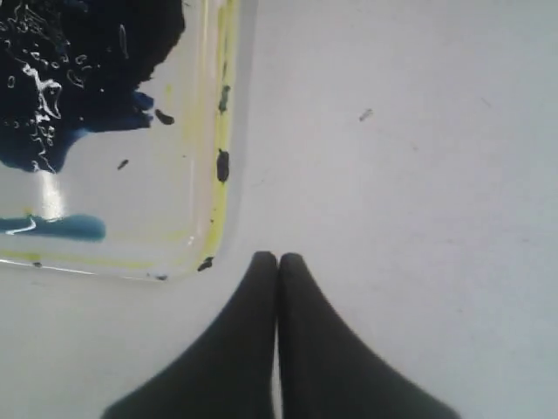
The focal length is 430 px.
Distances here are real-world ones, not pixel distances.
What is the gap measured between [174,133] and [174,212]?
4.3 centimetres

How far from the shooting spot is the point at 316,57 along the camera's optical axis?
22.3cm

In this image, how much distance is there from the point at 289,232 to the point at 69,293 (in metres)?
0.137

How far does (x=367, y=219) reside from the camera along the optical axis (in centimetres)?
24.0

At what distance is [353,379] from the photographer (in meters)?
0.066

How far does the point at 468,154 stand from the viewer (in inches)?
9.27

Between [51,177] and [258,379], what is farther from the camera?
[51,177]

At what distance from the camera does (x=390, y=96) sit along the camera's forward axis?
9.02 inches

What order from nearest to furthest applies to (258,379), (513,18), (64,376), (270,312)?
(258,379)
(270,312)
(513,18)
(64,376)

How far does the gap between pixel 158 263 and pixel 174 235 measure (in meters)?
0.021

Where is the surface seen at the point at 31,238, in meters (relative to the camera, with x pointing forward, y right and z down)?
(0.248, -0.140, 0.029)

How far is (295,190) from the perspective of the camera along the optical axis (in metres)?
0.238

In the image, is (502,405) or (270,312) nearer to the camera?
(270,312)

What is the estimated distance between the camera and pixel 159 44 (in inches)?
8.50

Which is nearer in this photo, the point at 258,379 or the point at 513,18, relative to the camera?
the point at 258,379

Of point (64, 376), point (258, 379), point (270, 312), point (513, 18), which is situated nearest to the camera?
point (258, 379)

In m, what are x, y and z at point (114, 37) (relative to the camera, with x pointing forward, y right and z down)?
(0.214, -0.080, -0.075)

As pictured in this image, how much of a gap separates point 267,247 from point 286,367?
0.178 meters

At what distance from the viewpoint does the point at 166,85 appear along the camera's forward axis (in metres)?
0.222

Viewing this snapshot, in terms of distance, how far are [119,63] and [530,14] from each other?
8.19 inches

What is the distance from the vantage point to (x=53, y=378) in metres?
0.272

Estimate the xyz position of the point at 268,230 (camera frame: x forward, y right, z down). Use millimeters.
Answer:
(244, -5, 24)

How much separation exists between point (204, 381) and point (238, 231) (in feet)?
0.596
